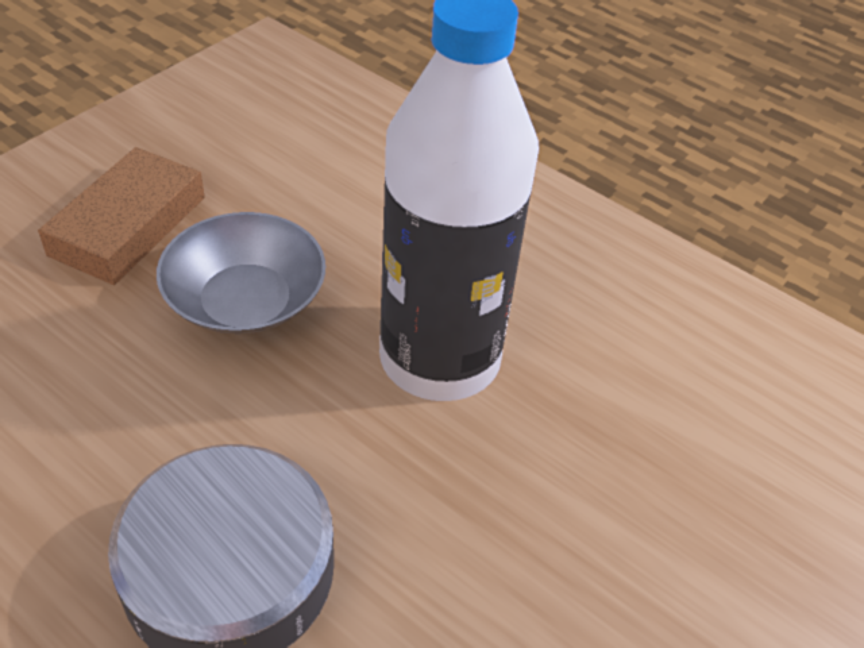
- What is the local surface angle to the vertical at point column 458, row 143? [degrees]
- About 25 degrees.
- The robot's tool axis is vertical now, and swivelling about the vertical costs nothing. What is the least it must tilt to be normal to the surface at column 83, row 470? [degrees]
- About 0 degrees.
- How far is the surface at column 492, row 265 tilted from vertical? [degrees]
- About 0 degrees.
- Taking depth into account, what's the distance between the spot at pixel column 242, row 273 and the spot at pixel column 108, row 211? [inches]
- About 3 inches.
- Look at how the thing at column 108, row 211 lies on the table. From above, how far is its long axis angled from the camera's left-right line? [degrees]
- About 64 degrees.
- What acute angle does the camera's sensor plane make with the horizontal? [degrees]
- About 42 degrees.
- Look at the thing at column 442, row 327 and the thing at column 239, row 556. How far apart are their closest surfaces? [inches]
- About 3 inches.
